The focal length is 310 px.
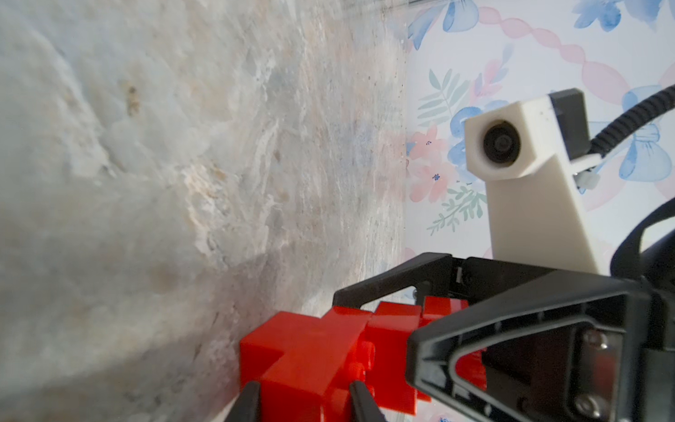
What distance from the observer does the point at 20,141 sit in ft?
0.154

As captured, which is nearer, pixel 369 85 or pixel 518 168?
pixel 518 168

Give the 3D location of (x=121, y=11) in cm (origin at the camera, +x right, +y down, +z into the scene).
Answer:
(-4.8, -4.2, 6.5)

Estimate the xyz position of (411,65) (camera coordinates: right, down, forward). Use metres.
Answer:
(0.143, -0.271, 0.634)

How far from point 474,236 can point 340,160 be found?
47.6 cm

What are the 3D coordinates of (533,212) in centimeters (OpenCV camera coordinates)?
(9.1, 0.1, 15.5)

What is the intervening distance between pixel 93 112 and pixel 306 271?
118mm

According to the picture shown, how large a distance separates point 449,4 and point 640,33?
294mm

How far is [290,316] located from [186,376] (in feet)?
0.165

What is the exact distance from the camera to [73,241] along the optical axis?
55 millimetres

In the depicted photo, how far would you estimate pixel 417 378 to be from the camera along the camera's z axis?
9.7 cm

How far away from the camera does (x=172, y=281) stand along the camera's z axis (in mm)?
77

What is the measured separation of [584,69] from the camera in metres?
0.568

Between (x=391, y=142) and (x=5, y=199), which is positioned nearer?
(x=5, y=199)

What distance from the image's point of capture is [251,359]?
10.4 centimetres

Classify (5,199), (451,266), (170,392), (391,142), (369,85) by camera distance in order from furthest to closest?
(391,142) > (369,85) > (451,266) > (170,392) > (5,199)

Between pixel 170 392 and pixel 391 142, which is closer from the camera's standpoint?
pixel 170 392

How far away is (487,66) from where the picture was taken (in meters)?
0.604

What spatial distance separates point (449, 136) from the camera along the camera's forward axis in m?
0.620

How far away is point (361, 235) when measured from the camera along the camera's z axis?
10.96 inches

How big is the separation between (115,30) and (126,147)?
0.024 m

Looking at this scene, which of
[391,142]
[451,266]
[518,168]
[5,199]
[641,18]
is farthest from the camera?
[641,18]

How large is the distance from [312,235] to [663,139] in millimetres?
653
